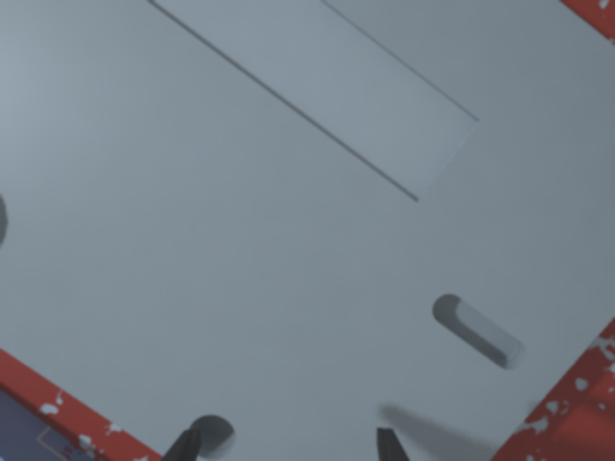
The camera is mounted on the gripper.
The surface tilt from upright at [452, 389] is 90 deg.
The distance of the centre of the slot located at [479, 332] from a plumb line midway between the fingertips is 58 millimetres.
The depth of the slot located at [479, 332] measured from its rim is 9 millimetres.
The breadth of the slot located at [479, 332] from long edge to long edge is 10 millimetres.
